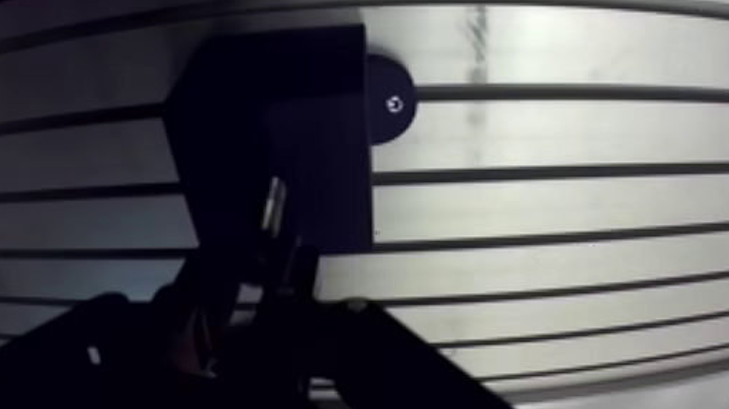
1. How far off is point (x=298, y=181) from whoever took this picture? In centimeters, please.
Around 20.3cm.
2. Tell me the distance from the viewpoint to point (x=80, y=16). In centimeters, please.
Around 22.8cm.
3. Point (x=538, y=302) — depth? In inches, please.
Around 14.1in.
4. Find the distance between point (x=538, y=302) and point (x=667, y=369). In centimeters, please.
Around 18.6cm.
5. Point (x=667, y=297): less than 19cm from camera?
No.
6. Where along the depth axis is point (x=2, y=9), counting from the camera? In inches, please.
Around 8.7in.
